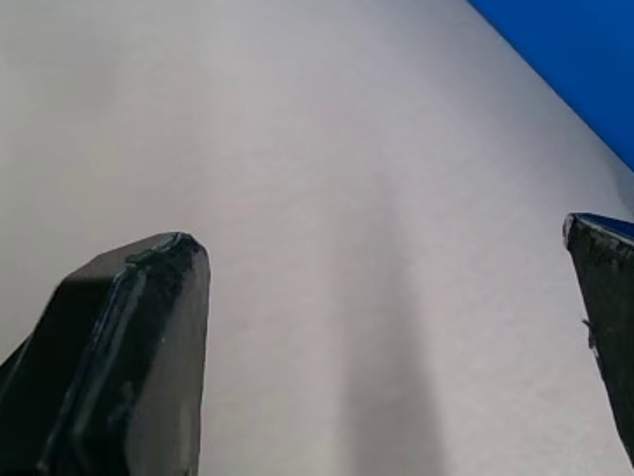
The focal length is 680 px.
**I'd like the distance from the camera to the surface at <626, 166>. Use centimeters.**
Approximately 20cm

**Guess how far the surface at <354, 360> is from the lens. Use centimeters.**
Approximately 17cm

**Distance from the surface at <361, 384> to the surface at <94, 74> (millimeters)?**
Approximately 122mm

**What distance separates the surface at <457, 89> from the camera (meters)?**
Approximately 0.21m

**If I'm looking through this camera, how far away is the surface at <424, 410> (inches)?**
Approximately 7in

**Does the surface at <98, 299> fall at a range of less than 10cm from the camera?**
Yes

